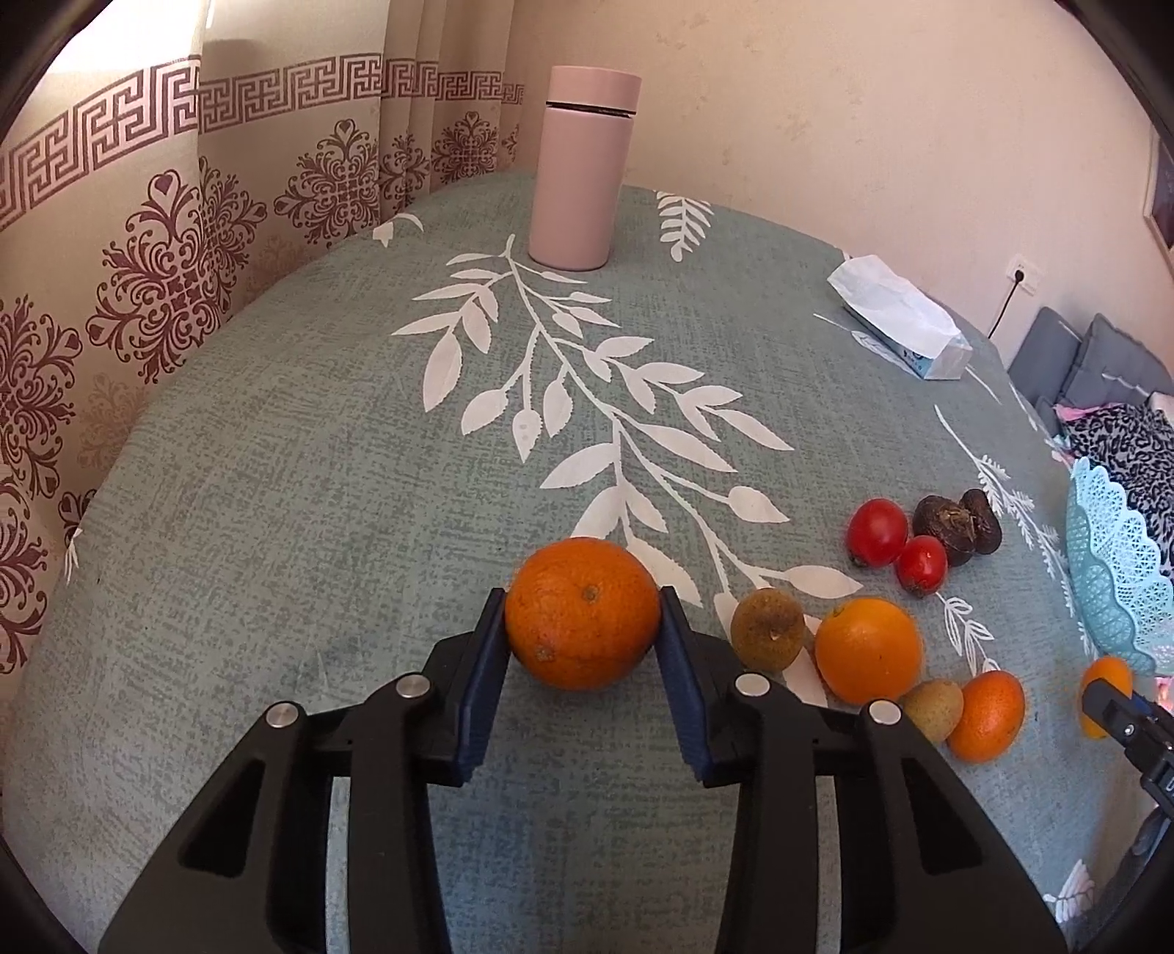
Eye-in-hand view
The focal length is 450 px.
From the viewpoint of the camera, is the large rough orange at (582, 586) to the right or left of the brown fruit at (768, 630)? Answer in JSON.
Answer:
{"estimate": "left"}
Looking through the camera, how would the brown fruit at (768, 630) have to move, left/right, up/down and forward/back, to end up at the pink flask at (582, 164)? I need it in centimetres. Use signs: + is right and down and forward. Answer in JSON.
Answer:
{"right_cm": -5.6, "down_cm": -26.1, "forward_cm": 12.8}
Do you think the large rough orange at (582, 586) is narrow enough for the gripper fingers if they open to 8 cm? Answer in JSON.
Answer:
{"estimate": true}
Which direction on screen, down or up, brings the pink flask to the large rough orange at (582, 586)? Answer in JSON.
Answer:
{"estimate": "down"}
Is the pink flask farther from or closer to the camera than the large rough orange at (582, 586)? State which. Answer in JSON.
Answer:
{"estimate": "farther"}
